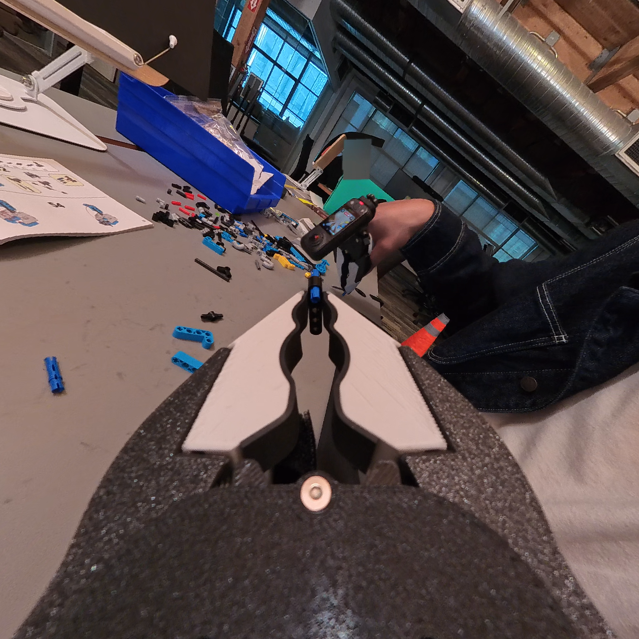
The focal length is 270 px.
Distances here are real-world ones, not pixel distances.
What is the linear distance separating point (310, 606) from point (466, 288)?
45.8 centimetres

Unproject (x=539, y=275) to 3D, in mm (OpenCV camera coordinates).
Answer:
(296, -59, 360)

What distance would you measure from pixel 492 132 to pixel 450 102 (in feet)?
2.807

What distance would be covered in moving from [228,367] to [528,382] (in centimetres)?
32.4

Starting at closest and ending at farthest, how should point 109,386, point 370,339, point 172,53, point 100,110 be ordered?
point 370,339
point 109,386
point 172,53
point 100,110

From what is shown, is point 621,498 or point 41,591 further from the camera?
point 621,498

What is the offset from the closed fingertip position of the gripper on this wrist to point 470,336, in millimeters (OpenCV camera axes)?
(200, 37, 203)

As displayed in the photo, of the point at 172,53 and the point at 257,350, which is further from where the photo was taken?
the point at 172,53

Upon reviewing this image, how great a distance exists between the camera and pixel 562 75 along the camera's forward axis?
2549mm

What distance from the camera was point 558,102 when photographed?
8.735 ft

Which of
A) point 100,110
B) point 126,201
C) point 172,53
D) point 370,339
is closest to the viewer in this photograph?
point 370,339

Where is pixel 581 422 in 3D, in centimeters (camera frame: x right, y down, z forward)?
(24.0, 9.5, 24.5)

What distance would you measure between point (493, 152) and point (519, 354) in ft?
19.983

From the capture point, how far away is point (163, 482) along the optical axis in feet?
0.185

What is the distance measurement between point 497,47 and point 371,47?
2.950 meters

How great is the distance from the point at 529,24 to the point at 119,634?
4924 mm

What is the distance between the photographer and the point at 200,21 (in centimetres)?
42.3

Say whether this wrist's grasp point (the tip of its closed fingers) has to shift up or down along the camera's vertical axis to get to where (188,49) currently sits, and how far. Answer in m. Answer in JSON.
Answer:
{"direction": "up", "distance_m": 0.411}

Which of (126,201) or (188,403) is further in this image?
(126,201)

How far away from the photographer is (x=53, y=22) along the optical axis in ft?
0.910

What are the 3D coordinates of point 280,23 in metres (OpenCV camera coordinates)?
(-0.726, -5.451, 4.936)

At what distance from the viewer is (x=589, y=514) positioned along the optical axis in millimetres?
206

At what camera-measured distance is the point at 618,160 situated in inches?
106.12

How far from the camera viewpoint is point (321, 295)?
0.135 metres

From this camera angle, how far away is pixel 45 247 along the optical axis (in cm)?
21.8

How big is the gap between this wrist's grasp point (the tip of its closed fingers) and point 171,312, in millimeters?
165

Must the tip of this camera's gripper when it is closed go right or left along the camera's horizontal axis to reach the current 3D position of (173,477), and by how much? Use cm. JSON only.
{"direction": "left", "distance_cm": 3.1}
